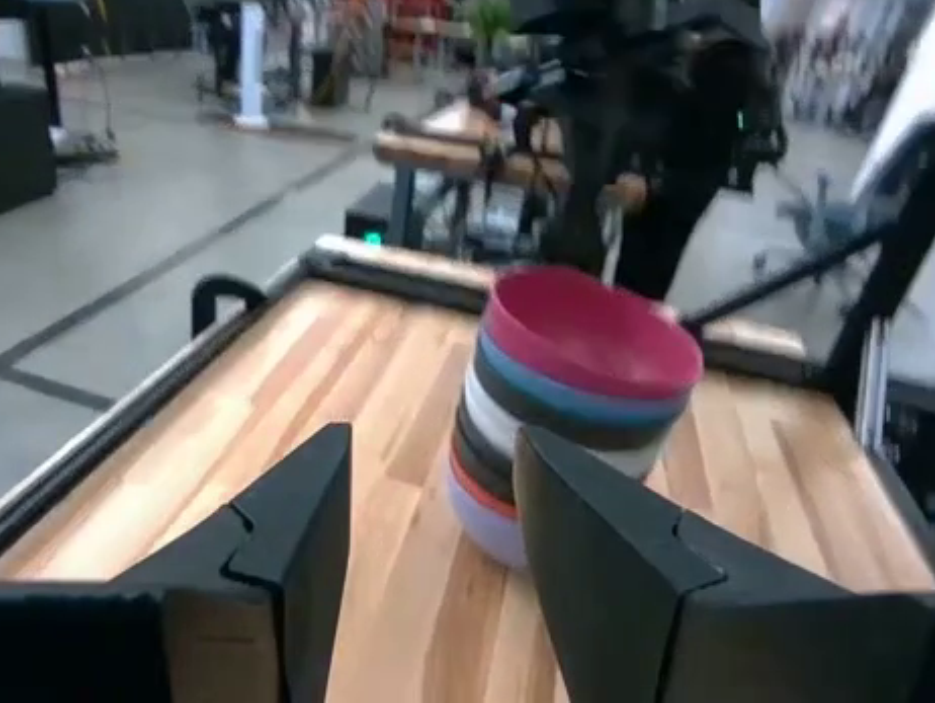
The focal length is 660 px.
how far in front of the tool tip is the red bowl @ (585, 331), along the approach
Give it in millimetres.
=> 370 mm.
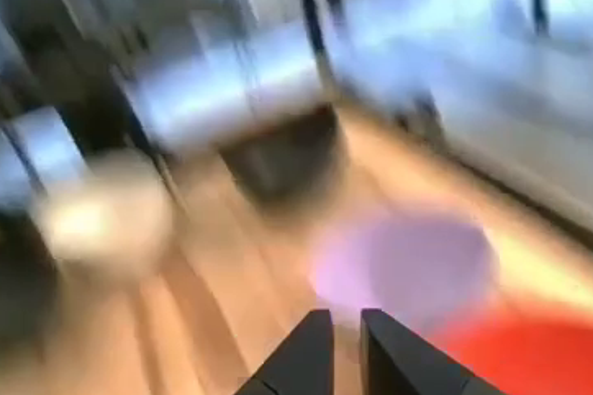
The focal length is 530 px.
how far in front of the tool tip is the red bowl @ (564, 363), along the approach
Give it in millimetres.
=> 209 mm.
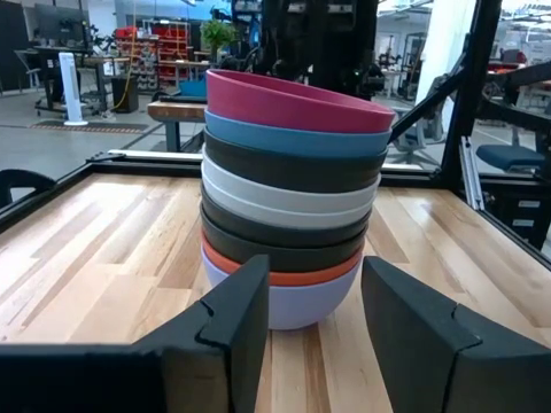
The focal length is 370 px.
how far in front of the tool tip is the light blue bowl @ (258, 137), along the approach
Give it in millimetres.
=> 133 mm.
